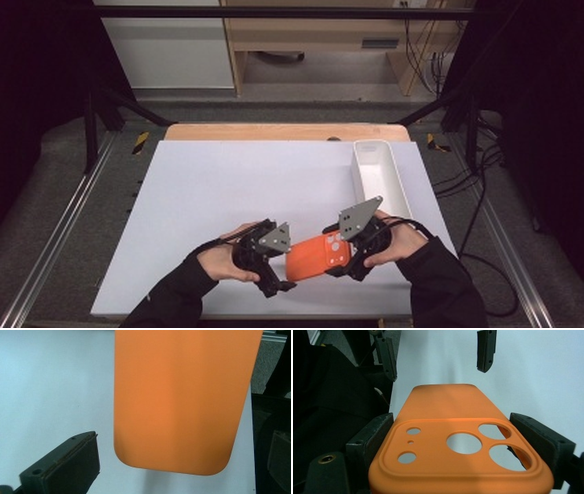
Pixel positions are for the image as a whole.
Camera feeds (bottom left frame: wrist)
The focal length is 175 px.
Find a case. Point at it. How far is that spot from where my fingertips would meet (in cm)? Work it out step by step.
Where the fingertips would meet: pixel (180, 436), depth ~ 11.2 cm
Case: pixel (175, 406), depth ~ 9.5 cm
Forward = object depth - fingertip depth = 9.5 - 11.2 = -1.7 cm
Right of the fingertips ~ -0.4 cm
Down from the fingertips ~ -1.8 cm
Total distance = sqrt(forward**2 + right**2 + down**2) = sqrt((-1.7)**2 + (-0.4)**2 + (-1.8)**2) = 2.5 cm
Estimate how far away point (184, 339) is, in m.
0.086
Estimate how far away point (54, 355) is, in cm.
22.5
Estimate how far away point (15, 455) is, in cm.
17.7
